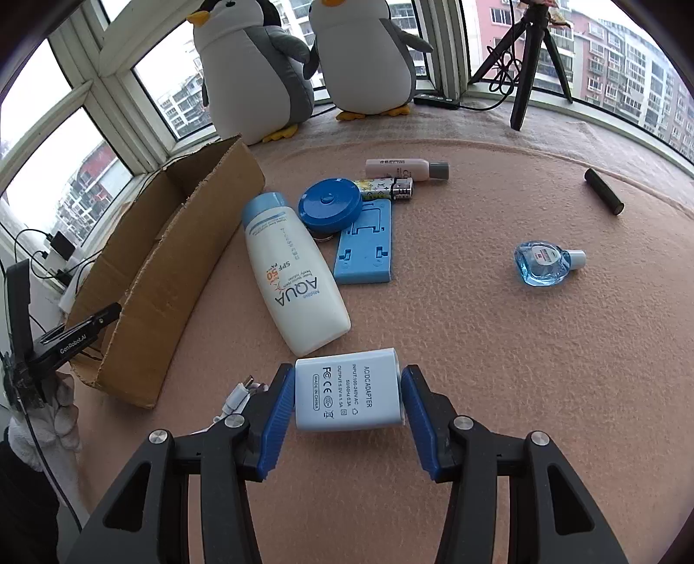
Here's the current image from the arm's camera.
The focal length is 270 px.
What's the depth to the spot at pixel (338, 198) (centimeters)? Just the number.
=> 19.0
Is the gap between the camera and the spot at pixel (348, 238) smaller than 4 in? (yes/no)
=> no
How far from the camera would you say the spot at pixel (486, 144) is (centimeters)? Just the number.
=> 21.9
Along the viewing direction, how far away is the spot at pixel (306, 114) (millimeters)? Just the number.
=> 326
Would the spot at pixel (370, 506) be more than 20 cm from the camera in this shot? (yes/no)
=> no
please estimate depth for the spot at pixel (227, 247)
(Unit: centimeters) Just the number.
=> 22.9
